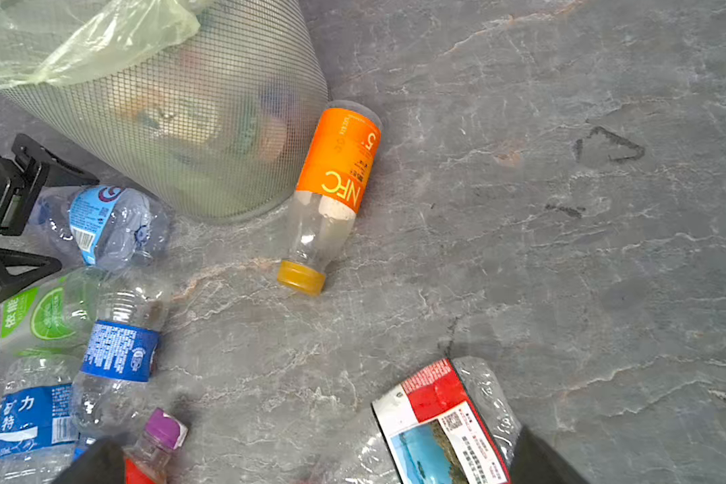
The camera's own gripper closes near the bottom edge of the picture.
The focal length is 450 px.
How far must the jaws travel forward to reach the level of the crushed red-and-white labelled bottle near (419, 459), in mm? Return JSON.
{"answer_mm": 127}
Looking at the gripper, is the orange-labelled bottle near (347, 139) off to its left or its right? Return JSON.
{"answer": "right"}
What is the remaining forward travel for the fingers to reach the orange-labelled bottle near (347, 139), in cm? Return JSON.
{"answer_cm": 30.9}
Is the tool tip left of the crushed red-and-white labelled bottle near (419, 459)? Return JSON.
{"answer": true}
